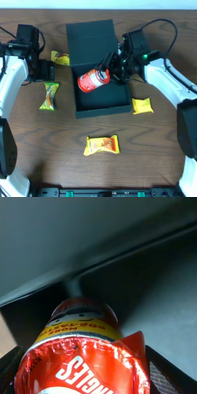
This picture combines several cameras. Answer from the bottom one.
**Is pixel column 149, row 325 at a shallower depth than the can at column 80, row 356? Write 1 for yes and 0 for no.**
0

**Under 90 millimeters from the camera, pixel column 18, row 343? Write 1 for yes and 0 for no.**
0

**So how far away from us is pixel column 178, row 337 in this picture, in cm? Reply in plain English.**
Pixel column 178, row 337 is at a depth of 14.3 centimeters.

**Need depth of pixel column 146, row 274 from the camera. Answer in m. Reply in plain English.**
Measured from the camera, pixel column 146, row 274 is 0.139 meters away.

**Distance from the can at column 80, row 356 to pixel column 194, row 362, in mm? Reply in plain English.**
Taking depth into account, pixel column 194, row 362 and the can at column 80, row 356 are 109 millimeters apart.

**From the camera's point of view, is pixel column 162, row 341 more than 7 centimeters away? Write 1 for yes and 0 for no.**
1

